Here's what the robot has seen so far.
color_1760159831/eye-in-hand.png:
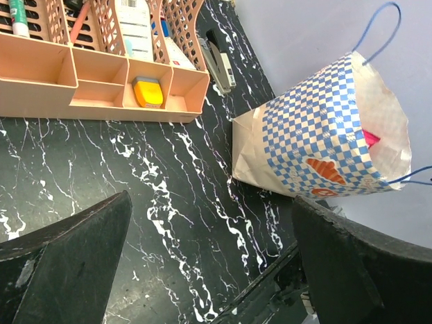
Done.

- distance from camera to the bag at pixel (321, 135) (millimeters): 436
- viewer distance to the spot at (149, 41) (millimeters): 495
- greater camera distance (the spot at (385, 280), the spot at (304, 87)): spot at (304, 87)
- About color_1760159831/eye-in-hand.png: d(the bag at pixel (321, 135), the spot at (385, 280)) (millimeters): 396
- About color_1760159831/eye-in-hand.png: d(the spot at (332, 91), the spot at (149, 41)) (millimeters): 333
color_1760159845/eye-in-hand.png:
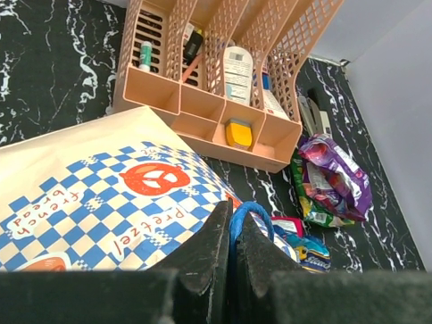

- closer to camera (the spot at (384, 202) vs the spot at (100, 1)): spot at (100, 1)
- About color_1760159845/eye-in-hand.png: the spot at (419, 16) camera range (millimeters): 858
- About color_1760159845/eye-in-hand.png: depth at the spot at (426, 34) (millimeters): 841
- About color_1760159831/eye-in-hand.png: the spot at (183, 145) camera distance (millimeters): 534
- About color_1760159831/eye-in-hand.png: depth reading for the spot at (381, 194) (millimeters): 741
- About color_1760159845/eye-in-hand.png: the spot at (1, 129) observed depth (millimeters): 477
